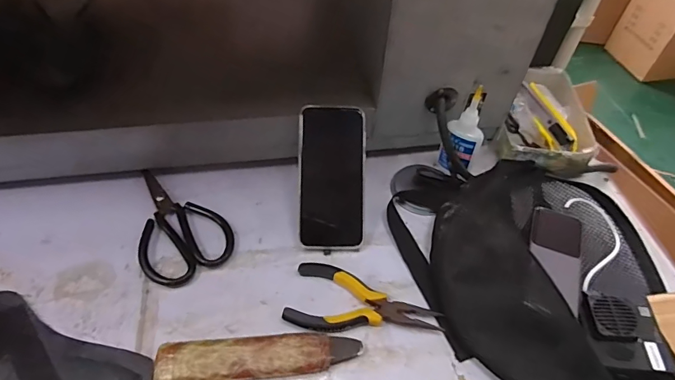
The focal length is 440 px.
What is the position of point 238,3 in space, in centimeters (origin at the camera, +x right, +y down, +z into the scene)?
(-15.3, -29.0, 68.9)

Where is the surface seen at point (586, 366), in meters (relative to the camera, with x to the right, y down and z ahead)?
(0.226, 0.160, 0.404)

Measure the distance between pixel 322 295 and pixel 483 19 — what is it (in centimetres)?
33.8

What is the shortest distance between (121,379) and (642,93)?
230.0cm

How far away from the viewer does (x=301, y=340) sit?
425mm

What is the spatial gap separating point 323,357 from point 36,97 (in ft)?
1.377

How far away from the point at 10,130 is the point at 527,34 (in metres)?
0.583

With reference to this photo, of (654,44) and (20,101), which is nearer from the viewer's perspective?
(20,101)

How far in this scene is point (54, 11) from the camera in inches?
23.34

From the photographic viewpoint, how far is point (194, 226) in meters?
0.516

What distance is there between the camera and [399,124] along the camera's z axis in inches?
22.05

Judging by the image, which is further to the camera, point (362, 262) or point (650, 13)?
point (650, 13)

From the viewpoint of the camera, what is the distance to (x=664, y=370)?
0.396 meters

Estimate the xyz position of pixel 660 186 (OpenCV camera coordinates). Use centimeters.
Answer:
(94.7, -1.1, 130.2)

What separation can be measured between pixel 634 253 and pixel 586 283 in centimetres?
9.6

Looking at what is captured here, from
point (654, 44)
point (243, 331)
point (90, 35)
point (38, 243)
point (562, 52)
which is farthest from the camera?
point (654, 44)

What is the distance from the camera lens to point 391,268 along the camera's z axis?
49.6 centimetres

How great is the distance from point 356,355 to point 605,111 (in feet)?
7.008

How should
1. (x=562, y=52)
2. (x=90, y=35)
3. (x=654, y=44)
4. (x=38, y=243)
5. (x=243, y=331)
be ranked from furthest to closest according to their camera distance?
(x=654, y=44), (x=562, y=52), (x=90, y=35), (x=38, y=243), (x=243, y=331)

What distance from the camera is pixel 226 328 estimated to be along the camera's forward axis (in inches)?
17.57

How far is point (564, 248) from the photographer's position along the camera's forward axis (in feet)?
1.516

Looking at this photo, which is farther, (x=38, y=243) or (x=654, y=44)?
(x=654, y=44)

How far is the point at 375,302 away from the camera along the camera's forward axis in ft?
1.491
